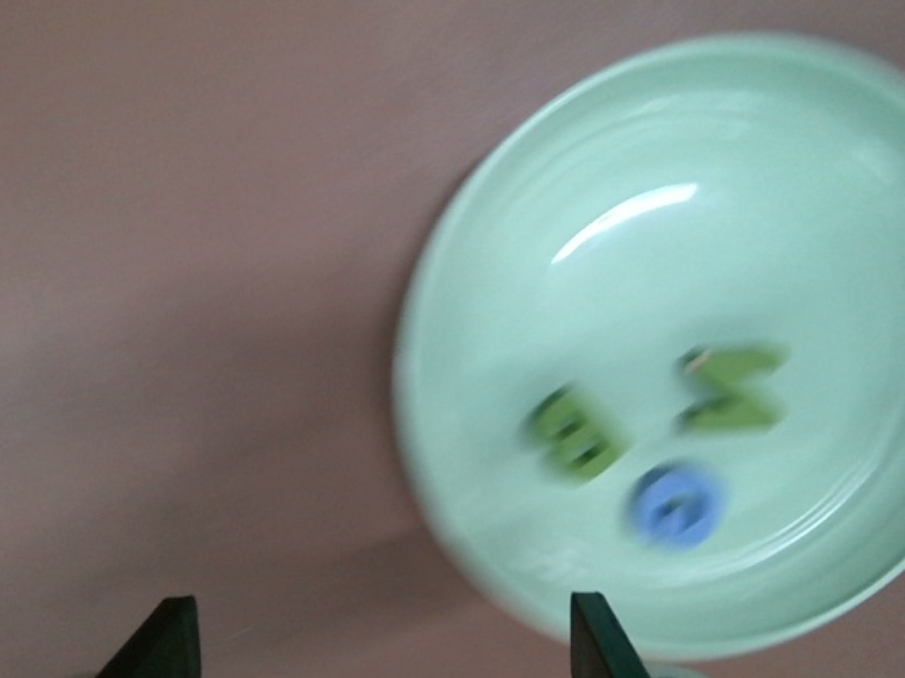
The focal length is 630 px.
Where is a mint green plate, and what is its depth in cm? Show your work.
Pixel: (728, 189)
Endpoints: (669, 48), (669, 655)
Size in pixels = 655 - 48 = 607 px
True size ≈ 19.7 cm
Depth = focal length × true size / size in pixels = 630 × 19.7 / 607 = 20.4 cm
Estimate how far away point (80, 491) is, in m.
0.23
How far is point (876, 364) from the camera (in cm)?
22.0
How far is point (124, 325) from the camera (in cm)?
21.6
